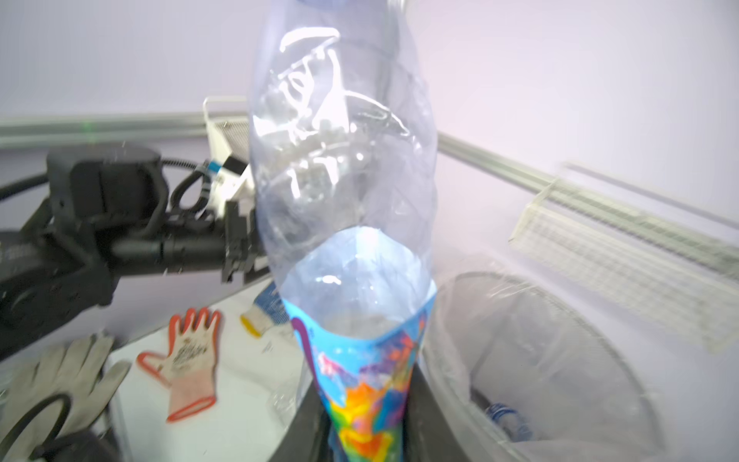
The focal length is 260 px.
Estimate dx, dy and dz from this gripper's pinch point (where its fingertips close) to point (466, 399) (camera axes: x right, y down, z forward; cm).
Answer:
(10.5, 11.8, 17.1)

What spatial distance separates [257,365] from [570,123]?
760 millimetres

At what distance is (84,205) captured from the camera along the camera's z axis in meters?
0.204

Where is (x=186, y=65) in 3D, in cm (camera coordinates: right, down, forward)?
(-30.1, -24.9, 43.7)

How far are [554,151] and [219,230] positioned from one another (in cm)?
60.5

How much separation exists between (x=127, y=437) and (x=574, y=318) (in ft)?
2.362

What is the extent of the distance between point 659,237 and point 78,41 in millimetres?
927

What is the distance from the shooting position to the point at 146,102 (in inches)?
16.60

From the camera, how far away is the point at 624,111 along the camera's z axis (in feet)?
1.434

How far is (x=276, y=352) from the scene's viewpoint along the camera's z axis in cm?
56.4

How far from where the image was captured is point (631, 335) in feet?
1.692

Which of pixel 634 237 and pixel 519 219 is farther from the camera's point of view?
pixel 519 219

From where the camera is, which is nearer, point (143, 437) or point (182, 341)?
point (143, 437)

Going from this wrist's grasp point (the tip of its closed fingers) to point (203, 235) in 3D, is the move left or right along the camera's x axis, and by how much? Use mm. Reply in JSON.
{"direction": "left", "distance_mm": 173}

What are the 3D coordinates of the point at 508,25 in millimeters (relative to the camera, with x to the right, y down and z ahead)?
(288, -370, 519)

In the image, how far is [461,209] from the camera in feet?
2.293

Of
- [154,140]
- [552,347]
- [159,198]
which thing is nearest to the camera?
[159,198]

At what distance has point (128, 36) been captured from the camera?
1.239 feet

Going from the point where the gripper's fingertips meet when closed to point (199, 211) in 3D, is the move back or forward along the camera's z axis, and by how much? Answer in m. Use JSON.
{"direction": "forward", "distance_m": 0.208}

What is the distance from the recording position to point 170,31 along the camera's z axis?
1.327ft

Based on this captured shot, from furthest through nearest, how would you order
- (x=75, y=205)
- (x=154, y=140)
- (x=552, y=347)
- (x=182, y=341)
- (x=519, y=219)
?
(x=519, y=219) > (x=182, y=341) > (x=154, y=140) > (x=552, y=347) > (x=75, y=205)

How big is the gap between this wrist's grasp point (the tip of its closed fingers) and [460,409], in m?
0.239

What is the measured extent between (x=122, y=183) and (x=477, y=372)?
0.619 m

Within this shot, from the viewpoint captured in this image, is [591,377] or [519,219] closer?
[591,377]

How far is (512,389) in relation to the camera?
48.1 centimetres

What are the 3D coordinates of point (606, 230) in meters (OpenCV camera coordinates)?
(0.458, 0.012, 0.491)

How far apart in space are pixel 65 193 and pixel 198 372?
1.393 feet
